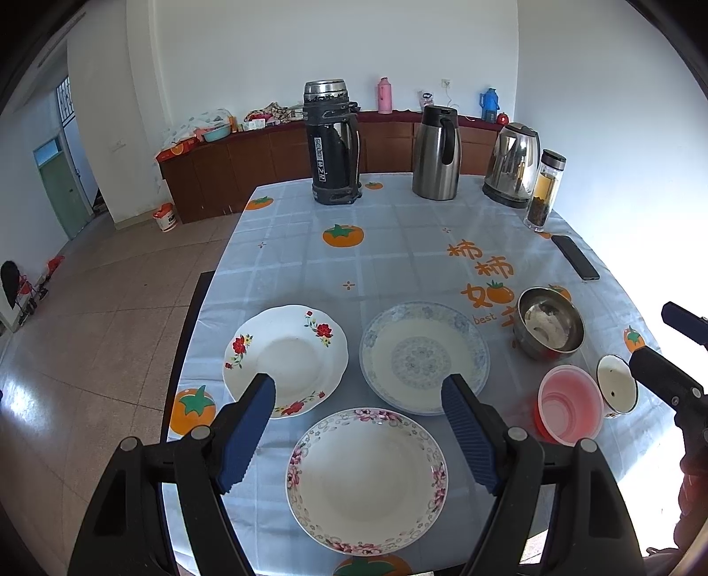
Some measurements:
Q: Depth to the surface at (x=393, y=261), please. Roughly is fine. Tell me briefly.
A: Around 52cm.
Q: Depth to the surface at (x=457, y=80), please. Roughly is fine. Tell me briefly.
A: Around 183cm.
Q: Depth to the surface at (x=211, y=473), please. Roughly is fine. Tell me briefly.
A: Around 6cm.
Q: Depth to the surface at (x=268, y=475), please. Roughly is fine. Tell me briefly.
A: Around 27cm.
